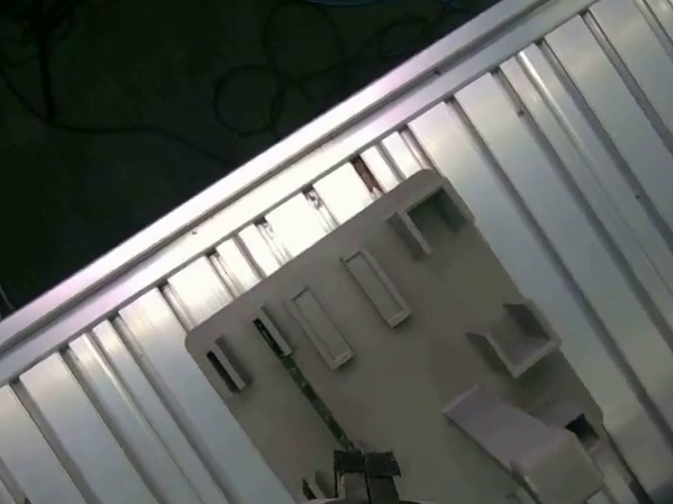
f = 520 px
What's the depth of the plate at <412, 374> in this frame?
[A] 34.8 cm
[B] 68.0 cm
A
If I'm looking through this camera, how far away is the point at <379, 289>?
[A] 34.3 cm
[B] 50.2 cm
A
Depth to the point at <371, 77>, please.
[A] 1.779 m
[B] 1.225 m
B
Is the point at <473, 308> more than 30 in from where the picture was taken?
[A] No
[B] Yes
A
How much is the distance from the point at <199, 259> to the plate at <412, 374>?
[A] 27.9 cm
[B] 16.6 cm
B
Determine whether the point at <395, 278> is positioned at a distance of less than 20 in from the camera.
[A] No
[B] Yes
B
